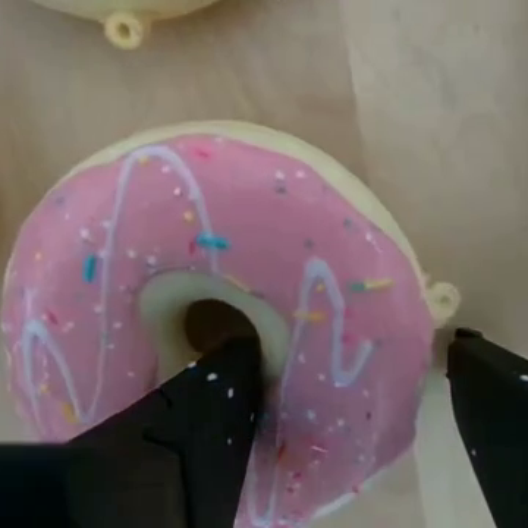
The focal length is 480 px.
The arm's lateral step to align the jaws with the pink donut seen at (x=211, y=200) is 26 millimetres to the left.
